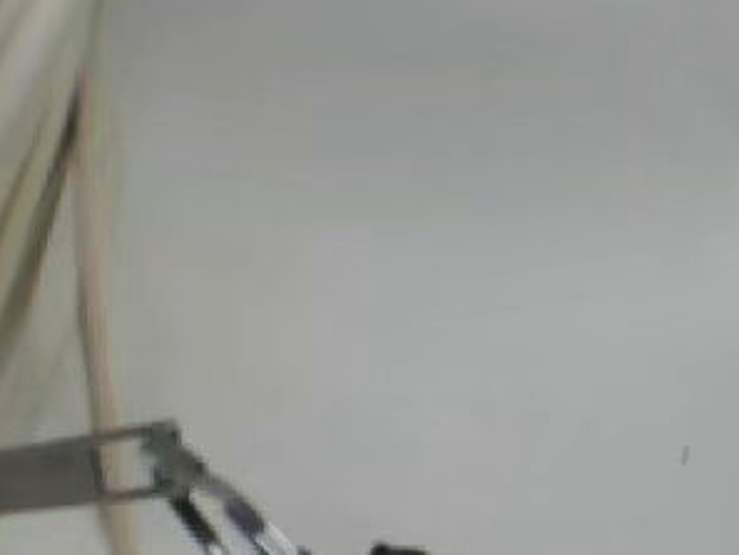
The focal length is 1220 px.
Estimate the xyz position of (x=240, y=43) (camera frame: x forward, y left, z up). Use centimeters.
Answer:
(30.8, 3.3, 5.9)

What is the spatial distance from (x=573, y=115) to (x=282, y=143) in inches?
2.95

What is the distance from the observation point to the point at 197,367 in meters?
0.286

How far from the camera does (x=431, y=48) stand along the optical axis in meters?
0.315

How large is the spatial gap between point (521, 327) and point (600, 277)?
0.024m

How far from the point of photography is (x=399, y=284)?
298mm

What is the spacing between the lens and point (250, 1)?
31.1cm

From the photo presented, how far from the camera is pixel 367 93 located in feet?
1.016

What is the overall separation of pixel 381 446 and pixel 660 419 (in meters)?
0.068

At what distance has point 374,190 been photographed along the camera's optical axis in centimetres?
30.3

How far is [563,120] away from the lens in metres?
0.315

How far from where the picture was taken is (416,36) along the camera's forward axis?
315mm

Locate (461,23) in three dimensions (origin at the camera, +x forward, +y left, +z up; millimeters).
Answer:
(318, -24, 65)

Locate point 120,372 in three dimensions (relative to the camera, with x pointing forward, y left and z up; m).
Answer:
(0.283, 0.058, -0.022)

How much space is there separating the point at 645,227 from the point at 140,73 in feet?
0.432

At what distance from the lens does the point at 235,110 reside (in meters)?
0.304

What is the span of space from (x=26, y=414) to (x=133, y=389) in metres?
0.025

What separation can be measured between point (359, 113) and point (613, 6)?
7.4 centimetres
